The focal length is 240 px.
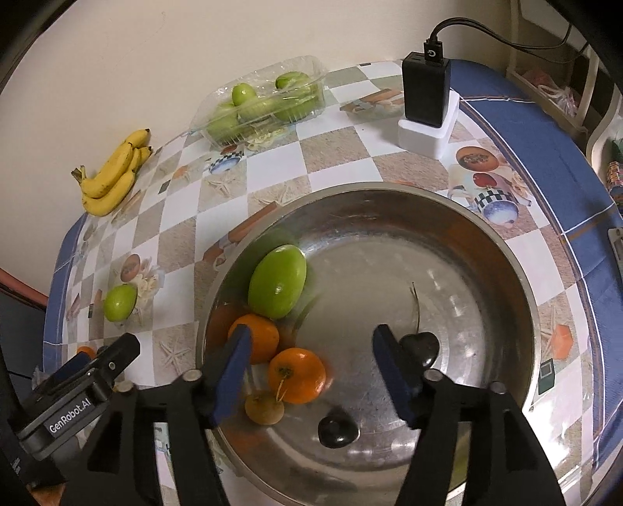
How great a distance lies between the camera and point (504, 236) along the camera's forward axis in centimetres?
14.8

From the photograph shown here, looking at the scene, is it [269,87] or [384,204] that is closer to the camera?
[384,204]

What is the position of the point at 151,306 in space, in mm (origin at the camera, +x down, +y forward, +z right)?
(43, 220, -176)

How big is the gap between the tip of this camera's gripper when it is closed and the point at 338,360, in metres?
0.041

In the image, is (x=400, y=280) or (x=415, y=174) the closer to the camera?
(x=400, y=280)

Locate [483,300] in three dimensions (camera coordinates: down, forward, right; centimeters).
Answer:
(2.3, 13.4, 12.1)

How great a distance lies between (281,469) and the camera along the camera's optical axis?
11.6cm

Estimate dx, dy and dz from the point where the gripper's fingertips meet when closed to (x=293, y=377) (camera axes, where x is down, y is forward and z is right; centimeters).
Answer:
(2.7, -0.2, -1.1)

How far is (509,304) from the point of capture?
11.4 centimetres

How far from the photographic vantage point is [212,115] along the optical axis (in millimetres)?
270

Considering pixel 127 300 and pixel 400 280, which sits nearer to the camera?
pixel 400 280

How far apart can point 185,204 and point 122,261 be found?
139mm

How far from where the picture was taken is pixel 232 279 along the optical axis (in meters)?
0.169

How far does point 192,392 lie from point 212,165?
29.0 centimetres

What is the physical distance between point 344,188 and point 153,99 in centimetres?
42.0

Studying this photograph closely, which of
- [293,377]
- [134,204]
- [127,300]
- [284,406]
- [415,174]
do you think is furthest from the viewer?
[134,204]

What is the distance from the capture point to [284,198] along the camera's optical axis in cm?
21.9

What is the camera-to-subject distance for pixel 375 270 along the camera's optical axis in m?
0.169

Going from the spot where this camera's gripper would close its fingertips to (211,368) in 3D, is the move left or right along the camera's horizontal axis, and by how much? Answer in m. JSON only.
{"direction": "left", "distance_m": 0.037}

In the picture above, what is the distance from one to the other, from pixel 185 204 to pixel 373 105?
266mm

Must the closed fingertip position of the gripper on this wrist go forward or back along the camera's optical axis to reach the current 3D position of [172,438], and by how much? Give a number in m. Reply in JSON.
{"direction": "back", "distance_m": 0.086}

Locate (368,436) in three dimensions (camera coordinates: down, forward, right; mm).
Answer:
(113, 128, 39)

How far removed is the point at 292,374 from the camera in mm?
128

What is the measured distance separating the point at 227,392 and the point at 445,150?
0.263m

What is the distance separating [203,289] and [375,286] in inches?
6.01

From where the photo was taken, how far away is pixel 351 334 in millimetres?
158

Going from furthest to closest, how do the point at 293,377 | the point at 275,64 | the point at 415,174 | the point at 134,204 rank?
the point at 134,204 → the point at 275,64 → the point at 415,174 → the point at 293,377
